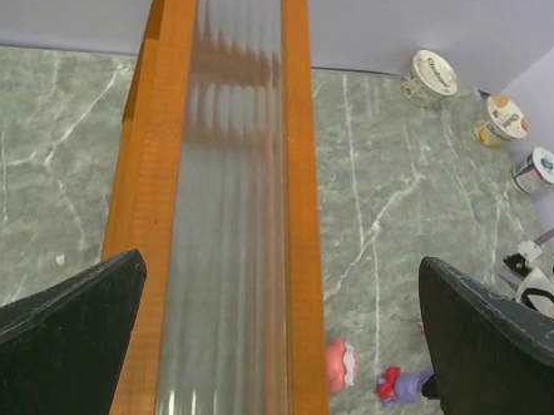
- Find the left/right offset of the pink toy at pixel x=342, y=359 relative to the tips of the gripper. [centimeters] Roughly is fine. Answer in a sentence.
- Centering the tool tip on the pink toy at pixel x=342, y=359 calls for a sideways translation of 5 cm to the right.
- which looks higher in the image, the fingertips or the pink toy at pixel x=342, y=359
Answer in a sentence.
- In the image, the fingertips appear higher than the pink toy at pixel x=342, y=359.
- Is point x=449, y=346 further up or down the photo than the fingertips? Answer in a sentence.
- Point x=449, y=346 is further down in the photo.
